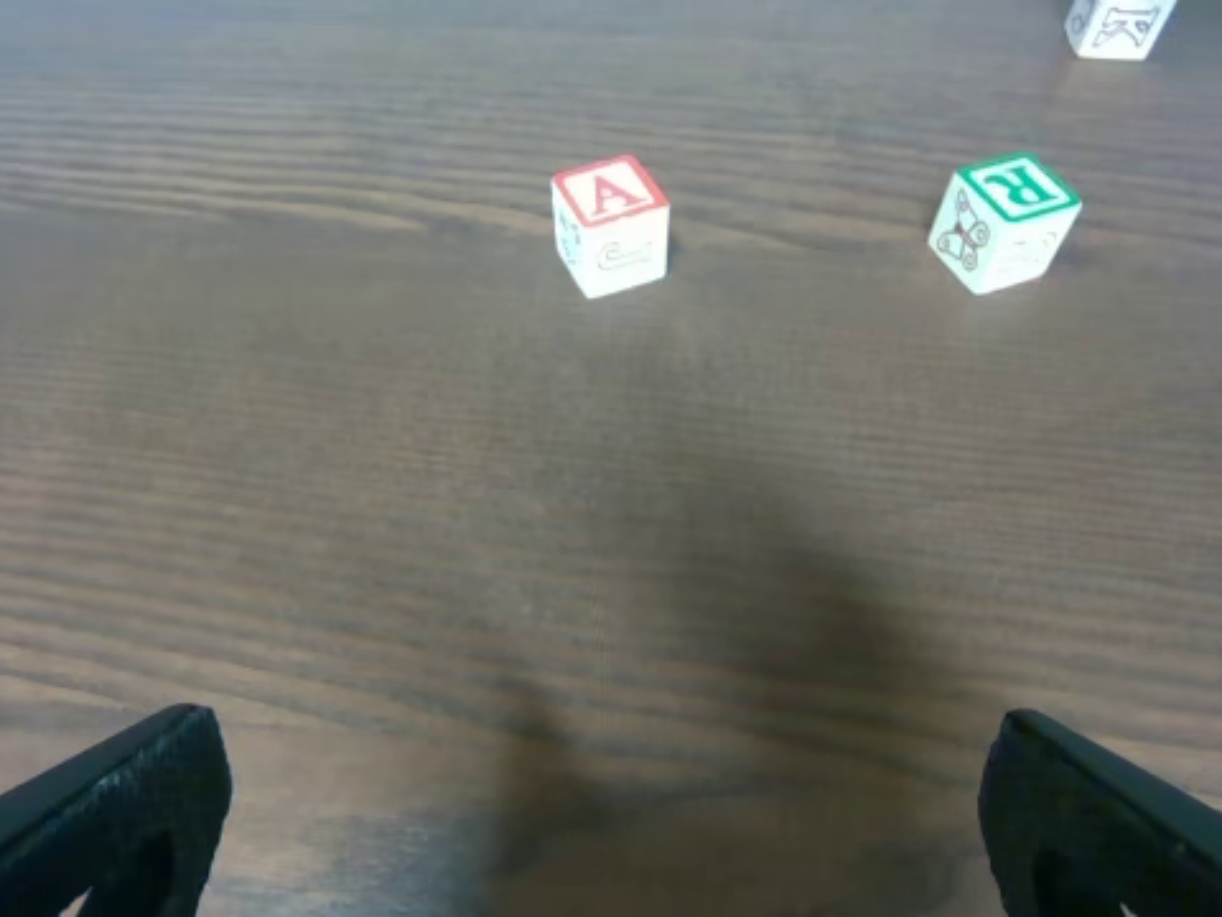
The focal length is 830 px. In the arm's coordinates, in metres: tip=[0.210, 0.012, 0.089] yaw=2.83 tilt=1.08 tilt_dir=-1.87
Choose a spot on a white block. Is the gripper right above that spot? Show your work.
White block: pixel (1118, 36)
Going straight down, the gripper lands at: (597, 889)
Offset right in the picture ~ 0.220 m
Offset up in the picture ~ 0.324 m
Picture right, in the arm's axes = (cos(yaw), sin(yaw)) = (cos(2.83), sin(2.83)) = (-0.952, 0.307)
Picture up, in the arm's axes = (-sin(yaw), cos(yaw)) = (-0.307, -0.952)
Move = offset right * picture right + offset up * picture up = 0.220 * (-0.952, 0.307) + 0.324 * (-0.307, -0.952) = (-0.309, -0.241) m
Target = tip + move = (0.210, 0.012) + (-0.309, -0.241) = (-0.099, -0.229) m
Length of the move = sqrt((-0.309)**2 + (-0.241)**2) = 0.392 m
Lined up (within 0.02 m)? 0.392 >= 0.02, so no
